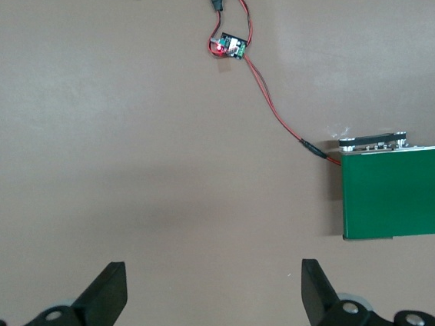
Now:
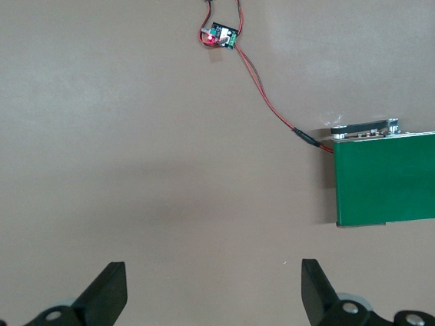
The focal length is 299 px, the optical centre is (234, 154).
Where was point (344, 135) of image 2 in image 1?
[352, 148]
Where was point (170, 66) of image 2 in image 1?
[178, 75]
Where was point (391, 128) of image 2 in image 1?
[399, 142]
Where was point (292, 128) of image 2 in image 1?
[299, 139]
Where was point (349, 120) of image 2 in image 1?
[356, 132]
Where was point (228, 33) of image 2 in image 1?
[237, 43]
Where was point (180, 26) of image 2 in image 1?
[190, 35]
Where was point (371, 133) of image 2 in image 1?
[379, 146]
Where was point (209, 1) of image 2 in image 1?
[219, 11]
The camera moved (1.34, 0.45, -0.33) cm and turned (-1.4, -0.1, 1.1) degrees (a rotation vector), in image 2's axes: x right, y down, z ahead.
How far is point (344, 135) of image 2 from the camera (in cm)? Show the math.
Match in image 1: (352, 148)
Lens distortion: small
With the camera's turn undone = (352, 148) rotated by (1.4, 0.1, -1.1) degrees = (353, 138)
Disparity in x = 353 − 344 = 9 px, too small to triangulate
Estimated depth ≈ 50.1 cm
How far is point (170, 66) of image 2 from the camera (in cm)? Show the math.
Match in image 1: (178, 75)
Lens distortion: small
With the camera's turn undone = (178, 75) rotated by (1.4, 0.1, -1.1) degrees = (177, 68)
Disparity in x = 177 − 170 = 7 px, too small to triangulate
Estimated depth ≈ 55.9 cm
